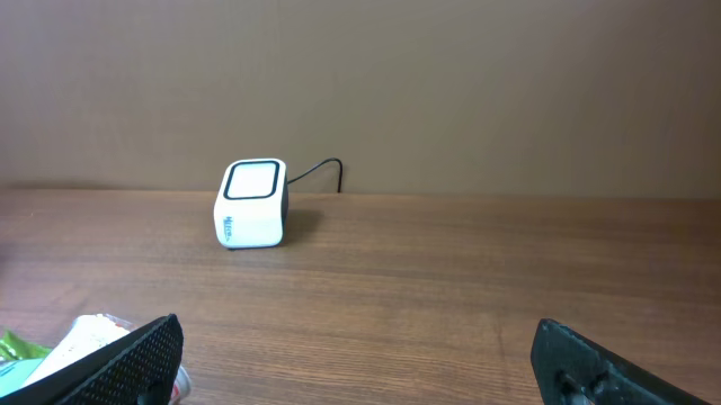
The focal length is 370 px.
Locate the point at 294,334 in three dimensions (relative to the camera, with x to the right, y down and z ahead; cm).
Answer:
(-6.0, 12.7, 34.8)

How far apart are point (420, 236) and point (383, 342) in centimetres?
19.5

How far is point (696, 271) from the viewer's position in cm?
40.8

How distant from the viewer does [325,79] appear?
0.57 m

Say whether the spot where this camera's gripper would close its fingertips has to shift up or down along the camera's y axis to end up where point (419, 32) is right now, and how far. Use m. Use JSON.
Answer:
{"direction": "up", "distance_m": 0.276}

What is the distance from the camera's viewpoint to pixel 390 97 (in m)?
0.56

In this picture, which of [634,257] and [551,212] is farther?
[551,212]

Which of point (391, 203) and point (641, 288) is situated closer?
point (641, 288)

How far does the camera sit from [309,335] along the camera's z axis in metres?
0.34

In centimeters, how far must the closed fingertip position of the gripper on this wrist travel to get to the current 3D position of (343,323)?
27.8

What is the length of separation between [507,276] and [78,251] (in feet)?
1.87

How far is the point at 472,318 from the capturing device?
35.6 cm

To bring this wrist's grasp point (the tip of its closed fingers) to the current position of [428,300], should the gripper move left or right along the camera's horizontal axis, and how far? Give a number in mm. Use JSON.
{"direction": "right", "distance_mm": 75}

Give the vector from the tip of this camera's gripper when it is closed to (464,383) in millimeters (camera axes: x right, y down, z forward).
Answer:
(87, 111, 197)

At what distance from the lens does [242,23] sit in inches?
21.57

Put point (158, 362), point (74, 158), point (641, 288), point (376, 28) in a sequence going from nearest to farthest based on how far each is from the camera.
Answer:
point (158, 362) → point (641, 288) → point (376, 28) → point (74, 158)

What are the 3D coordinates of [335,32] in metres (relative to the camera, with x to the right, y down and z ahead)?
(-0.032, -0.249, 0.534)

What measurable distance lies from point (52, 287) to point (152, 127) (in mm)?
320

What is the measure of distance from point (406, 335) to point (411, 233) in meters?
0.19

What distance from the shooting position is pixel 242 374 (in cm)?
30.8

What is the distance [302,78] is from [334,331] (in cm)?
39.3

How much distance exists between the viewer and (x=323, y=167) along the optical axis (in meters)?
0.63

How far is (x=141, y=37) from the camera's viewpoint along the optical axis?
0.58 meters

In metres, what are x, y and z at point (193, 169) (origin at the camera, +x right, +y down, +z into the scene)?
(-0.304, -0.059, 0.676)

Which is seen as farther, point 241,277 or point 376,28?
point 376,28

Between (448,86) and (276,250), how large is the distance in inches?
13.62

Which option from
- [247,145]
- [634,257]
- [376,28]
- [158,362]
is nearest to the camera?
[158,362]
